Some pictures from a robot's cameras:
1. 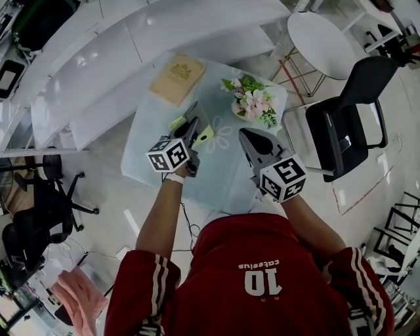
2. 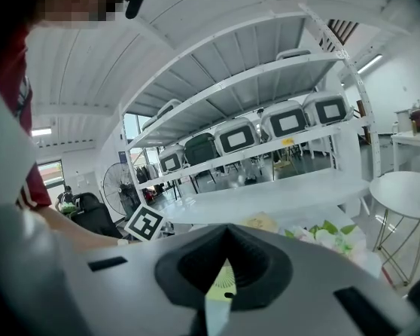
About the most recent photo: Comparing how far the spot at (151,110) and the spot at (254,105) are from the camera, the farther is the spot at (151,110).
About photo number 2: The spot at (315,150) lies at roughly 259 centimeters from the camera.
